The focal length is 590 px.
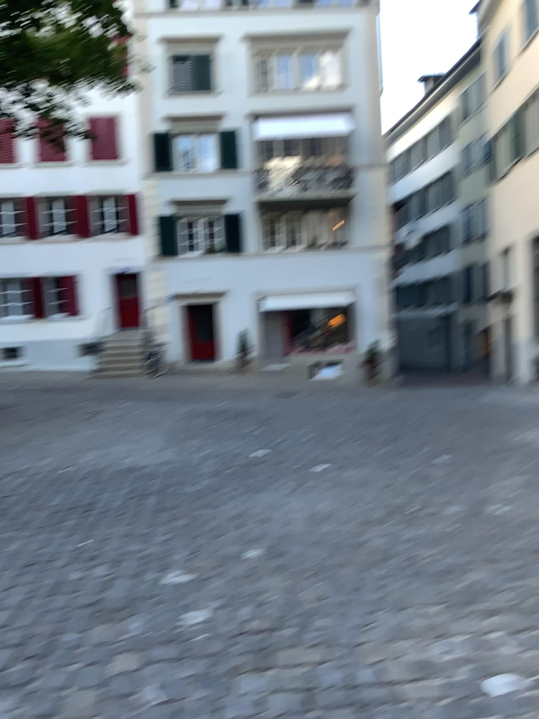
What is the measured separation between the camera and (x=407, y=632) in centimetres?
253

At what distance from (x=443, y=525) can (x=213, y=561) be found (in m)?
1.54

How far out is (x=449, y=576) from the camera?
10.1ft

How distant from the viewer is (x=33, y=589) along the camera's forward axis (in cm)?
301

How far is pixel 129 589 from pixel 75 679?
717 mm

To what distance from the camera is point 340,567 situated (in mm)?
3229

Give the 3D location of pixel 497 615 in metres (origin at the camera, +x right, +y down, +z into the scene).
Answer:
(1.02, 1.18, 2.66)

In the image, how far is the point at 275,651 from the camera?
2387mm

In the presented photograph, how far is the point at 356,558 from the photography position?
334 cm

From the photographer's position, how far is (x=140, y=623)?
104 inches

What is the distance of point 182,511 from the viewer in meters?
4.19

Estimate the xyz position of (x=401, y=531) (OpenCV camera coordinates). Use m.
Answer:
(0.85, 1.14, 3.80)

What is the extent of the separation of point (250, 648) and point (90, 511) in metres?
2.16

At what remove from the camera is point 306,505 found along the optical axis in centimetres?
434

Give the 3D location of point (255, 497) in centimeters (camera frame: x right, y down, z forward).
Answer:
(-10, 111, 452)
